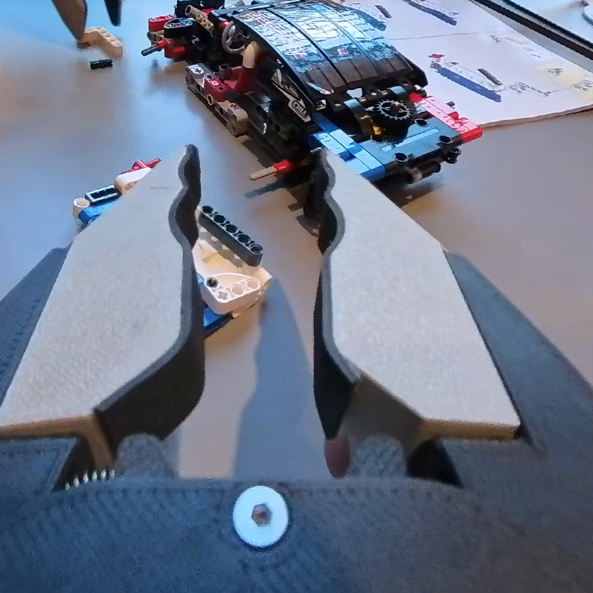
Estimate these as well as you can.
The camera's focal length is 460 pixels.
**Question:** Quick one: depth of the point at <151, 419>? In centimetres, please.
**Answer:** Its depth is about 7.3 cm.

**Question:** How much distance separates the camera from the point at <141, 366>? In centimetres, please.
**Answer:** About 7.2 cm.

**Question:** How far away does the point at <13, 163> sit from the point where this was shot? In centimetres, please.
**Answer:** It's about 23.9 cm away.

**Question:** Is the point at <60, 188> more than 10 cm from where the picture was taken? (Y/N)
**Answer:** Y

